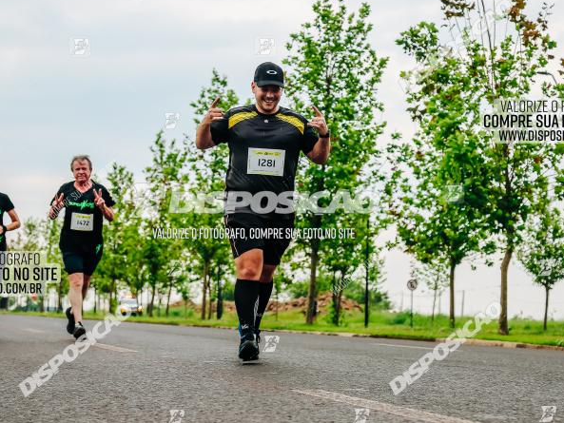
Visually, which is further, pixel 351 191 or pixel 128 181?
pixel 128 181

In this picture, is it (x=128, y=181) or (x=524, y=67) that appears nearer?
(x=524, y=67)

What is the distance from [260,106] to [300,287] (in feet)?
241

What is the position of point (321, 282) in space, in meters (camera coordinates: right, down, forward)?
(3.10, 5.55, 58.75)

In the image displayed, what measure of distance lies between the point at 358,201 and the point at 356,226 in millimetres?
1994

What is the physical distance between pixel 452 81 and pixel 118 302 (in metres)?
52.9

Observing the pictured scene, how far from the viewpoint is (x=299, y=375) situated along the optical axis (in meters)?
5.94

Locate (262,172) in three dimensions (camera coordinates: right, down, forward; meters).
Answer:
(-0.18, -0.36, 6.88)

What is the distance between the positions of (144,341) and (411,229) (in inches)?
618

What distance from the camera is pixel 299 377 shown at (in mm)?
5792

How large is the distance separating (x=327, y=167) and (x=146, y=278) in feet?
73.6

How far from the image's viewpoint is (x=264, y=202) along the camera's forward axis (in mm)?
6824

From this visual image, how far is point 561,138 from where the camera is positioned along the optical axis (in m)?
21.2

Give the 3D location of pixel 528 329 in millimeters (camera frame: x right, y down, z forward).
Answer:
(12260, 5874, 37786)

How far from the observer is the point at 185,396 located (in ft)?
15.1

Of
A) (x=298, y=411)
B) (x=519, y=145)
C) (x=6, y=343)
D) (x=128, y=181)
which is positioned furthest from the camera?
(x=128, y=181)

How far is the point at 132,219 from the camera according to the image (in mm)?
45621

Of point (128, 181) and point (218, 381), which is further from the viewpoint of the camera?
point (128, 181)

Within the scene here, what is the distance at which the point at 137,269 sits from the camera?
159 feet

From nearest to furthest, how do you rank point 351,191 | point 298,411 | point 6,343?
point 298,411 < point 6,343 < point 351,191

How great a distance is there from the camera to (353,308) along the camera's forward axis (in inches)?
3116

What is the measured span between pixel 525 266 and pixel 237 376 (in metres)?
36.5

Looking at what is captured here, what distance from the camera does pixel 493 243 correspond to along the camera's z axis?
21.9m
